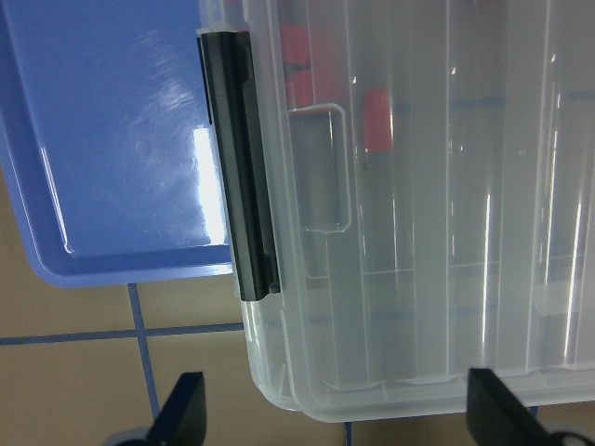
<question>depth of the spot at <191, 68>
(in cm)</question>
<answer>approximately 42.2 cm</answer>
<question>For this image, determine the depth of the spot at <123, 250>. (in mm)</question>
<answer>approximately 475 mm</answer>
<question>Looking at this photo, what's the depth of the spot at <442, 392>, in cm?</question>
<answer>approximately 33.3 cm</answer>
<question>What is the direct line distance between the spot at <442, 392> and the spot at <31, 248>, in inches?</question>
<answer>approximately 16.4 in</answer>
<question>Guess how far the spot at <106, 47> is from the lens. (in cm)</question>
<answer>approximately 41.5 cm</answer>
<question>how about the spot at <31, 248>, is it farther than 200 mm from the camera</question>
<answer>yes</answer>
